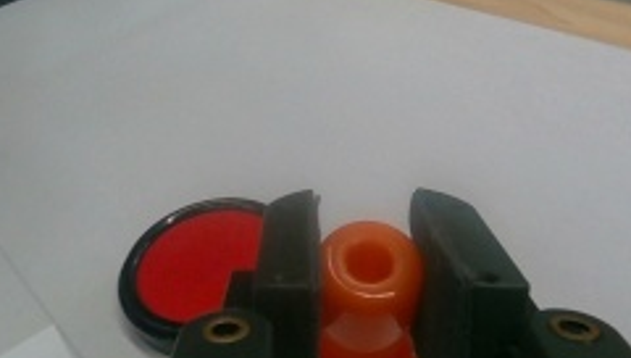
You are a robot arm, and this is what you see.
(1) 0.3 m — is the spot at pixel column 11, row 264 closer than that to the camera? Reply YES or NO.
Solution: YES
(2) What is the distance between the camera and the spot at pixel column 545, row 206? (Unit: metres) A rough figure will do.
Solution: 0.23 m
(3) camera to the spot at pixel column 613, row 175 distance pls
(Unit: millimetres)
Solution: 235 mm
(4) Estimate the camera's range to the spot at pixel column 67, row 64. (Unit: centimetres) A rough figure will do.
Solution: 38 cm
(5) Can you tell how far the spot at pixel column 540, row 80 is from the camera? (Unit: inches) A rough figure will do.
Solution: 12 in
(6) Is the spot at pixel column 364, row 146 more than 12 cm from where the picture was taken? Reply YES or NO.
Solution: YES
